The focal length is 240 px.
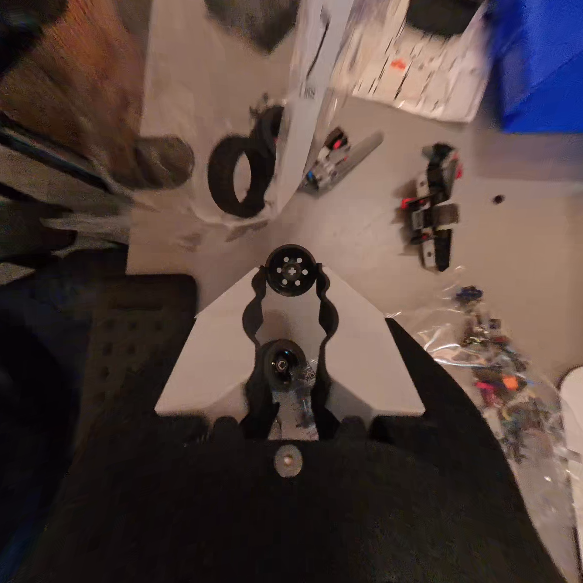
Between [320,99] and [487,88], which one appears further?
[487,88]

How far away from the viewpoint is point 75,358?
0.324 metres

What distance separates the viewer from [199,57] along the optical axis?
281mm

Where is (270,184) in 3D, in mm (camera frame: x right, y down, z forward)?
(-12, -59, 134)

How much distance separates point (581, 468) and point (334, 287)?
27.7 cm

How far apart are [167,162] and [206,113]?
0.230 feet

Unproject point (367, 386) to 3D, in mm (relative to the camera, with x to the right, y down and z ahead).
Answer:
(21, 27, 68)

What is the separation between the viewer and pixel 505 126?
241mm

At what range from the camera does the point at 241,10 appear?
0.879ft

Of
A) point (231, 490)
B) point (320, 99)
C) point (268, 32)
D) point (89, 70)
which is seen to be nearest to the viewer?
point (231, 490)

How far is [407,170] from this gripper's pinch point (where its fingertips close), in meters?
0.188

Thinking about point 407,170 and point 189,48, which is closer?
point 407,170

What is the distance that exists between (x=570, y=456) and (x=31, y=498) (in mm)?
507

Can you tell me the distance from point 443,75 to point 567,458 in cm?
37.6

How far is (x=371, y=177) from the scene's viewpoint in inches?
9.93

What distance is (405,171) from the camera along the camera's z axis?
0.250 meters

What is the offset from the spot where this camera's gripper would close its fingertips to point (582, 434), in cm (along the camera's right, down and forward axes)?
(24.2, 13.4, 5.1)

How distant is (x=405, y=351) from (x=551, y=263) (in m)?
0.257

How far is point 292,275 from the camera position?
0.142m

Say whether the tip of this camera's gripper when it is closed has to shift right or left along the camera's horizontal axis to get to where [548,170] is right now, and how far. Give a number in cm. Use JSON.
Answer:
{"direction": "right", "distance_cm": 25.1}

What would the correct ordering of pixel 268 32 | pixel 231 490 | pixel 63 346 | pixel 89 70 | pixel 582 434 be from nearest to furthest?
1. pixel 231 490
2. pixel 582 434
3. pixel 89 70
4. pixel 268 32
5. pixel 63 346

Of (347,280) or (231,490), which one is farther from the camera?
(347,280)

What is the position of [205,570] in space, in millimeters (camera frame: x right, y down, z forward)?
(-13, 42, 37)

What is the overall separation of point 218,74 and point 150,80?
0.265 feet

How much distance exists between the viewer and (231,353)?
0.256 ft

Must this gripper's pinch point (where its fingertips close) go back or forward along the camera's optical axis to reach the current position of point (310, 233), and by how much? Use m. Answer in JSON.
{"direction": "forward", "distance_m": 0.096}

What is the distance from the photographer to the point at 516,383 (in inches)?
8.28
